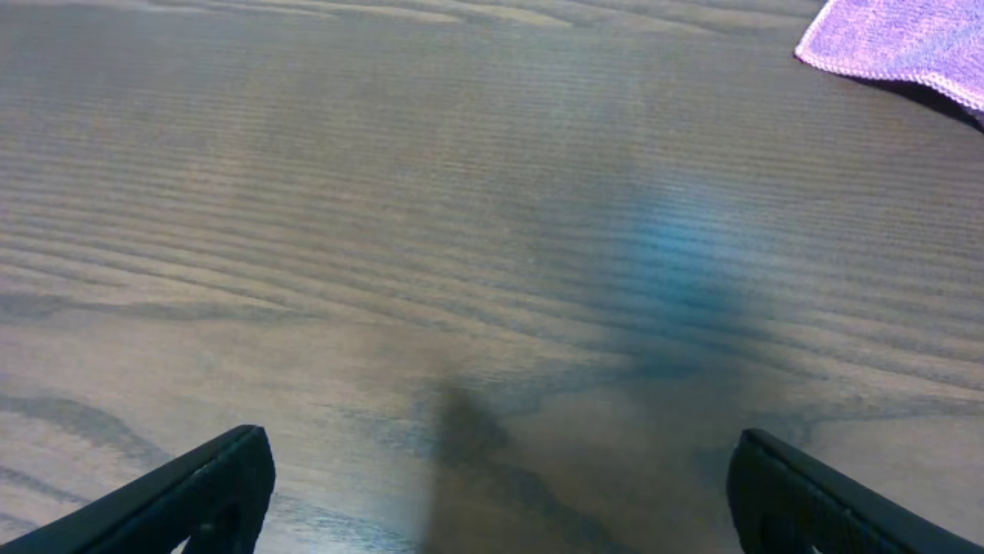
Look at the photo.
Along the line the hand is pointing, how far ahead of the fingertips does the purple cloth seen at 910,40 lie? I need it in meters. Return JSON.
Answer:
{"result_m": 0.195}
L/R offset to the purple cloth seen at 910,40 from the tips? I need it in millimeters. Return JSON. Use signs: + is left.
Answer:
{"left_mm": -201}
